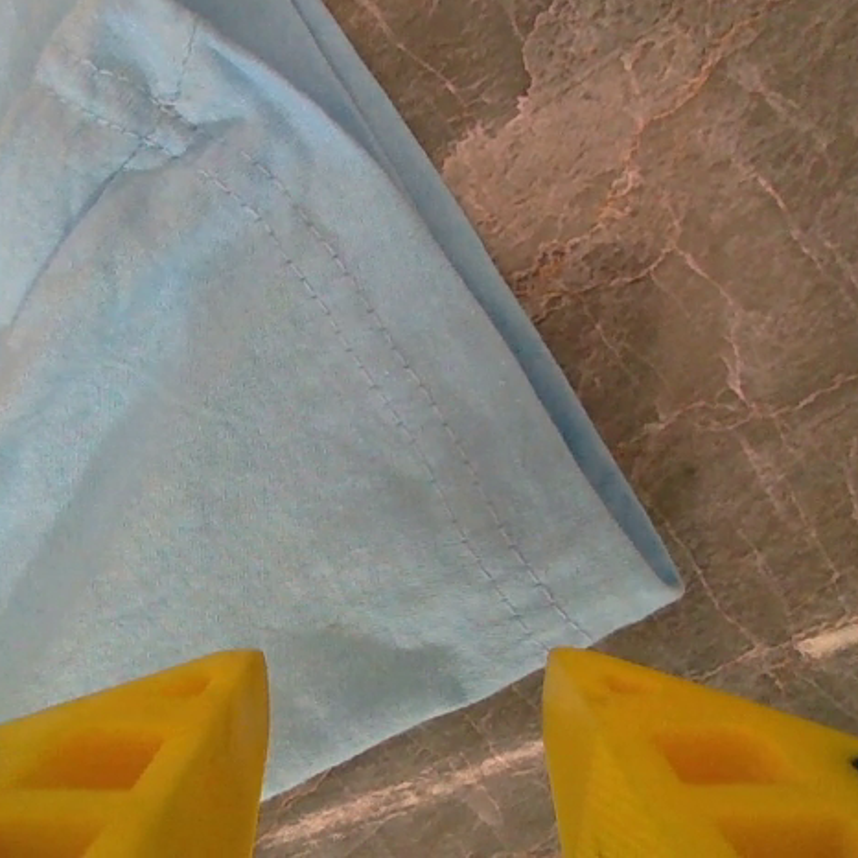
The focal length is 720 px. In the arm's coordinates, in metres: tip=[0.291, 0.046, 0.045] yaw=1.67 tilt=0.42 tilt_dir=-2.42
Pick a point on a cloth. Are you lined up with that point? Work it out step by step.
Cloth: pixel (181, 380)
Where the gripper would land: (449, 598)
Gap right in the picture ~ -0.048 m
Gap up in the picture ~ 0.037 m
Picture right, in the arm's axes = (cos(yaw), sin(yaw)) = (cos(1.67), sin(1.67)) = (-0.099, 0.995)
Picture up, in the arm's axes = (-sin(yaw), cos(yaw)) = (-0.995, -0.099)
Move = gap right * picture right + gap up * picture up = -0.048 * (-0.099, 0.995) + 0.037 * (-0.995, -0.099) = (-0.032, -0.051) m
Target = tip + move = (0.291, 0.046) + (-0.032, -0.051) = (0.259, -0.005) m
Length of the move = sqrt((-0.032)**2 + (-0.051)**2) = 0.060 m
Lined up (within 0.02 m)? 0.060 >= 0.02, so no
